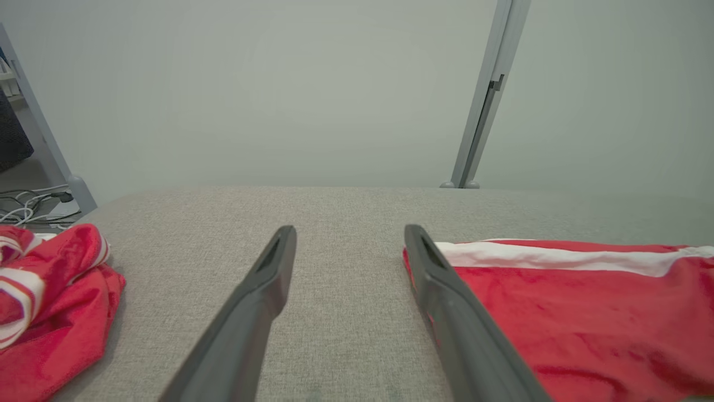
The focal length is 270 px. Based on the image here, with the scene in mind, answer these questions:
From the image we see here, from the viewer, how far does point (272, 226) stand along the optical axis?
307mm

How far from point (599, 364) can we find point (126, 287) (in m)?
0.354

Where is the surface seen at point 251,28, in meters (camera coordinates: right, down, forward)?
(-0.208, -0.357, 0.522)

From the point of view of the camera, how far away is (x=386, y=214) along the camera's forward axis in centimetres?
34.4

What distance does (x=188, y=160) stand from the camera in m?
0.654

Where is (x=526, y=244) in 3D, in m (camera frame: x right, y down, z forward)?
(0.163, 0.032, 0.263)

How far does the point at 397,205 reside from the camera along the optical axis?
14.47 inches

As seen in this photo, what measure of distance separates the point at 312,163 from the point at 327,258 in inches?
17.89

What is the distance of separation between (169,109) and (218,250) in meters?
0.498

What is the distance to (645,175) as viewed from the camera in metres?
0.751

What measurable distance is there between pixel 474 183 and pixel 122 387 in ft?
2.533

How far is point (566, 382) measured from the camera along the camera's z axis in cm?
15.8

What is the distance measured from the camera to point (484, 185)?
755 millimetres

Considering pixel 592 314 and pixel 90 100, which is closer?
pixel 592 314

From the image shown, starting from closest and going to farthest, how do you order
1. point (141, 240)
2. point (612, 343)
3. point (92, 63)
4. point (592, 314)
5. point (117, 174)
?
point (612, 343) → point (592, 314) → point (141, 240) → point (92, 63) → point (117, 174)

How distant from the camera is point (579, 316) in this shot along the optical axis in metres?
0.191

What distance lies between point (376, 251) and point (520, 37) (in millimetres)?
593

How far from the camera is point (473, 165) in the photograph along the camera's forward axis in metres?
0.720

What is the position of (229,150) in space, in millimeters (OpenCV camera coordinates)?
(-306, -148, 649)

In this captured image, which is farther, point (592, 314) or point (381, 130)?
point (381, 130)

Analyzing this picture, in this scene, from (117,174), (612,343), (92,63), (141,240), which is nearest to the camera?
(612,343)

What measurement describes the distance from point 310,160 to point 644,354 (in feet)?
2.075

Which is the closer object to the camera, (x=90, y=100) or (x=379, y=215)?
(x=379, y=215)
